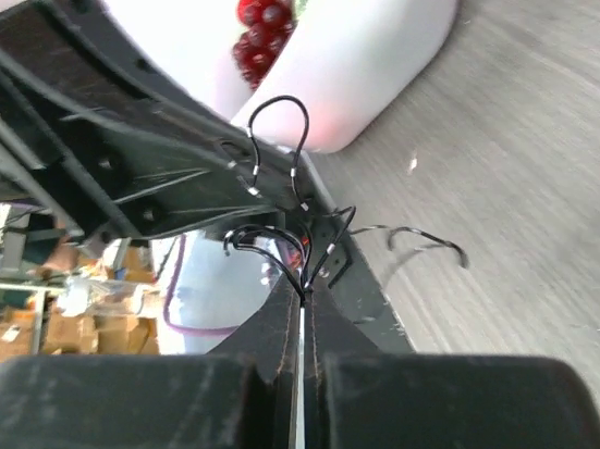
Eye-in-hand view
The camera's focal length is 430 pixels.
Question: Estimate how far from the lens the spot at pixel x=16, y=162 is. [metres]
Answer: It's 0.169m away.

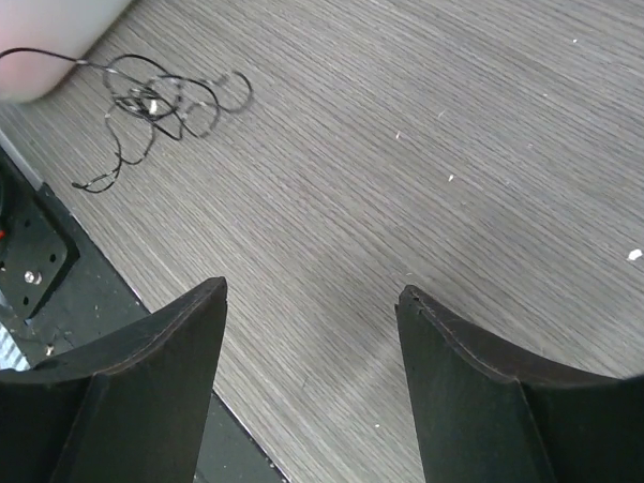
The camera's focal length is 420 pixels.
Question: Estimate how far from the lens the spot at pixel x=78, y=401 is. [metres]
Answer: It's 0.059m away.

